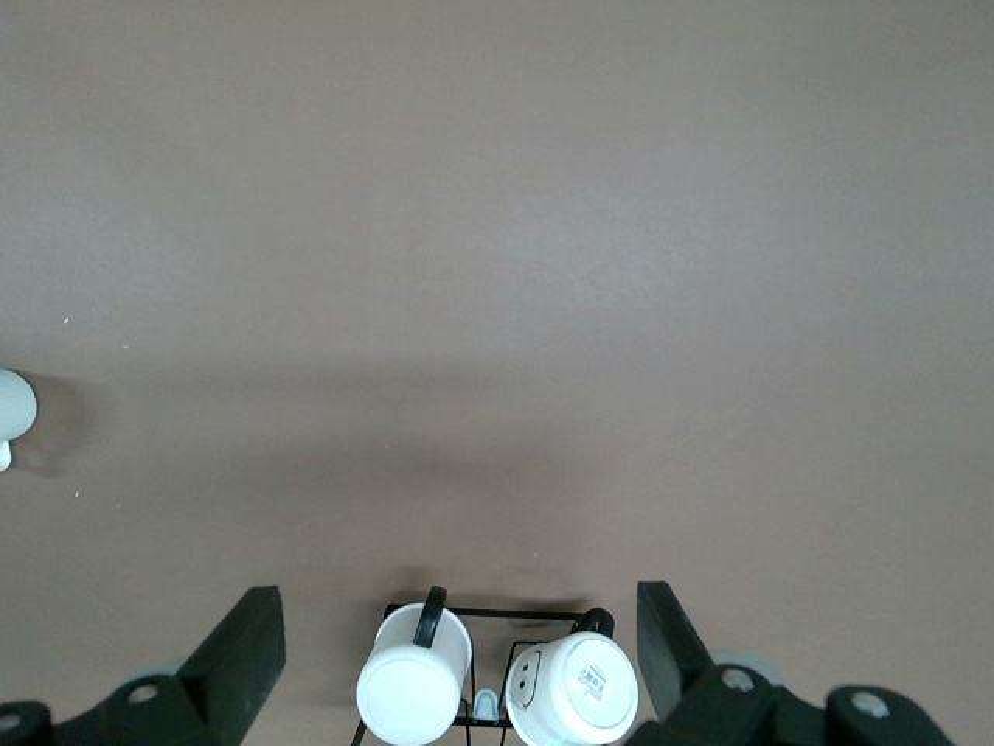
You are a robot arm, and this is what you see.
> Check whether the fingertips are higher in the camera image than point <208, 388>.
no
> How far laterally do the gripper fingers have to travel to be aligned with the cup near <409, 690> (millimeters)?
left 62
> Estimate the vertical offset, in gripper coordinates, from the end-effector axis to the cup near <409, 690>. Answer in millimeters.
down 236
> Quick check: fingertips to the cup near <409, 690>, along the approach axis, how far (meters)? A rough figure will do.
0.30
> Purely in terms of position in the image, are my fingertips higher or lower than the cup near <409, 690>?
higher
